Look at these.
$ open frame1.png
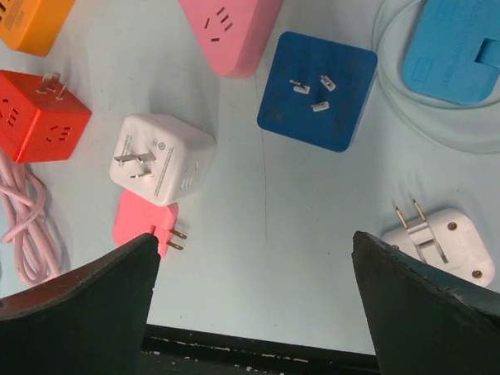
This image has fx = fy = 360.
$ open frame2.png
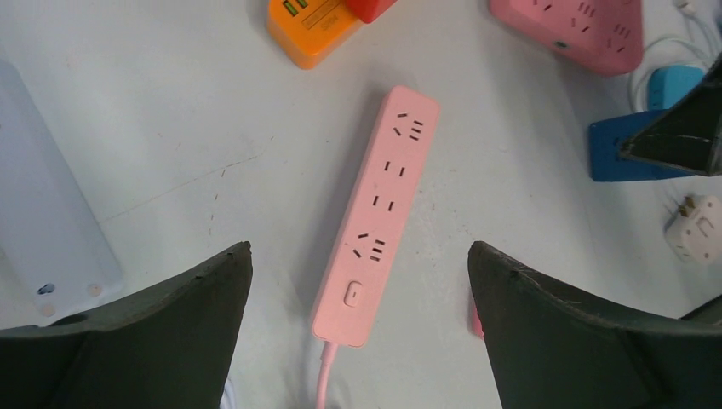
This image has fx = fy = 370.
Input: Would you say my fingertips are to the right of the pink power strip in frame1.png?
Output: Yes
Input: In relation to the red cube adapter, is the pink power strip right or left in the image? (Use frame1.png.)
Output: Right
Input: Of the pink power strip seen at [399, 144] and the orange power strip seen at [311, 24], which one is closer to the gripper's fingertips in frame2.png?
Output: The pink power strip
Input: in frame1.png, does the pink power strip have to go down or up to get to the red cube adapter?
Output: Down
